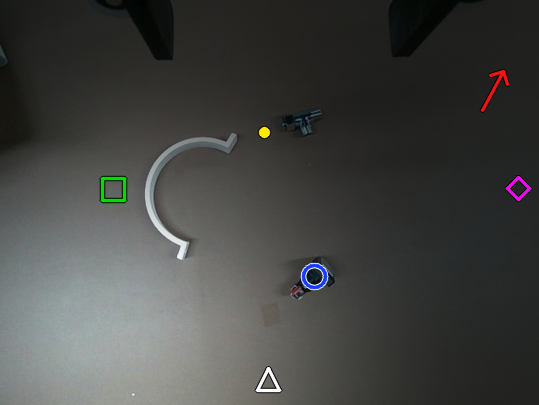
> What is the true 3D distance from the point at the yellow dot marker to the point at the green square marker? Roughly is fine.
approx. 24 cm
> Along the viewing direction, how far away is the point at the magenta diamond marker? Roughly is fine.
approx. 57 cm
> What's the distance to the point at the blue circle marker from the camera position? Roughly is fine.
approx. 50 cm
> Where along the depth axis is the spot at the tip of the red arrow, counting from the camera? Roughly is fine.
approx. 59 cm
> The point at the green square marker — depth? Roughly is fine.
approx. 53 cm
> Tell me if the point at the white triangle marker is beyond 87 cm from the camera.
no
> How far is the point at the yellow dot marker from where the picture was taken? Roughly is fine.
approx. 55 cm
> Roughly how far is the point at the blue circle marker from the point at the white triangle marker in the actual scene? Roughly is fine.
approx. 16 cm
